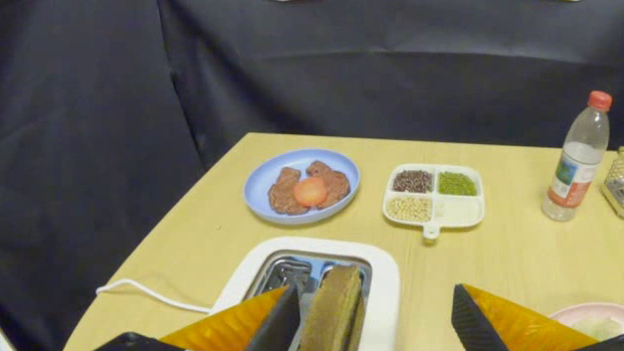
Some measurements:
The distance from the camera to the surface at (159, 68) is 71 centimeters.
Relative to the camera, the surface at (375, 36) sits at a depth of 66 centimeters.
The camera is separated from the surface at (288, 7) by 66 centimeters.
